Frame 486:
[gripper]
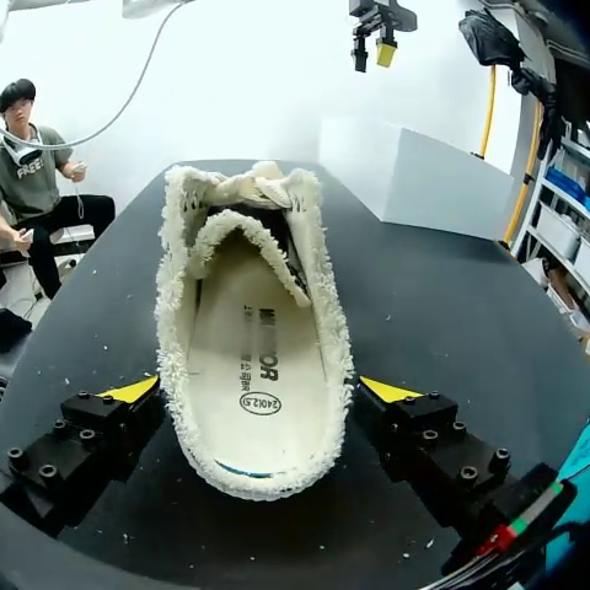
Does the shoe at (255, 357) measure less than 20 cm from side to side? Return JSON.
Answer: {"answer": true}
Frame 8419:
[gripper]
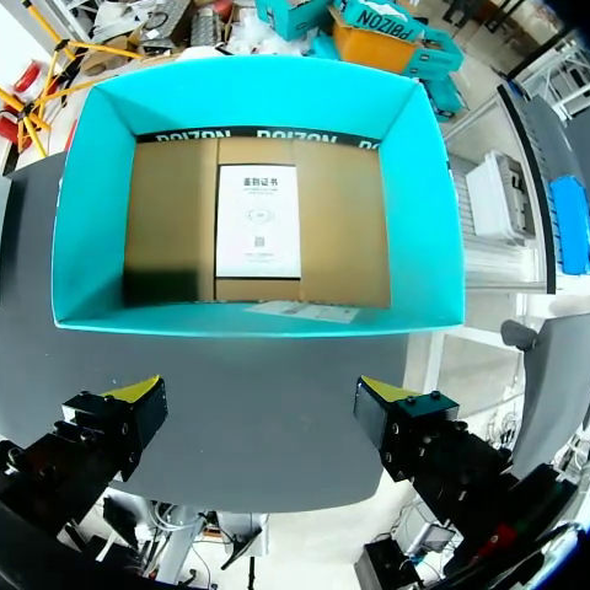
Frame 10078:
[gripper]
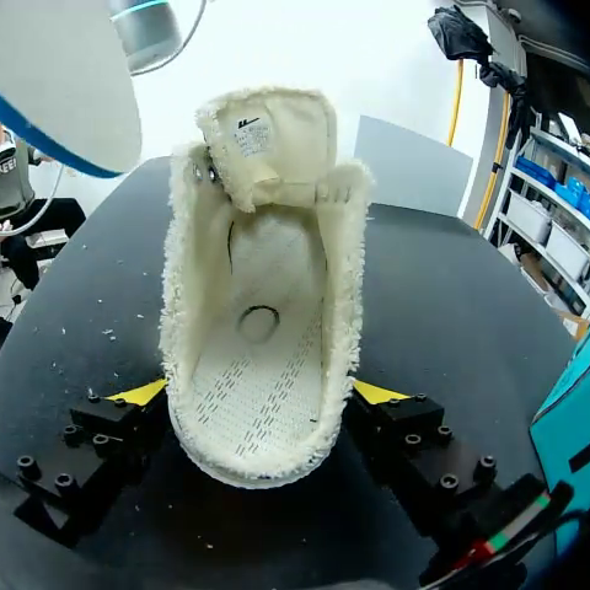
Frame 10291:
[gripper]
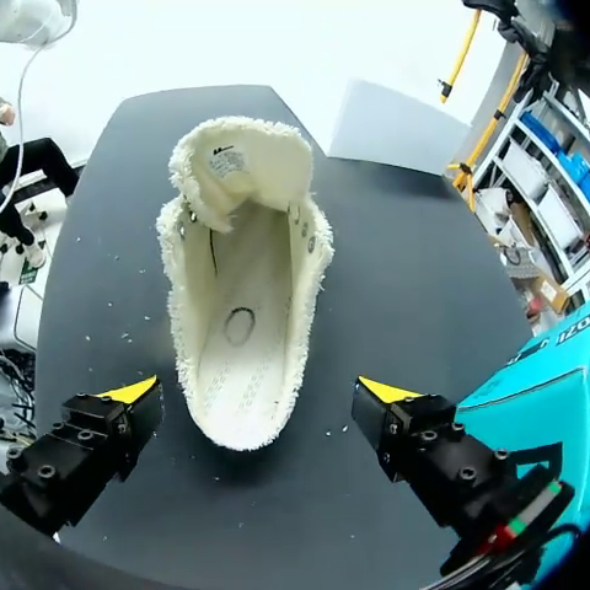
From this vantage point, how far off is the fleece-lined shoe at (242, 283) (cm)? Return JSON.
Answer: {"answer_cm": 21.9}
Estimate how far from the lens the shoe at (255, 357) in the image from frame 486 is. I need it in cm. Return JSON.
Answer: {"answer_cm": 12.2}
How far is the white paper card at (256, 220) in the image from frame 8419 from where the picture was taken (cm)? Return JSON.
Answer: {"answer_cm": 34.4}
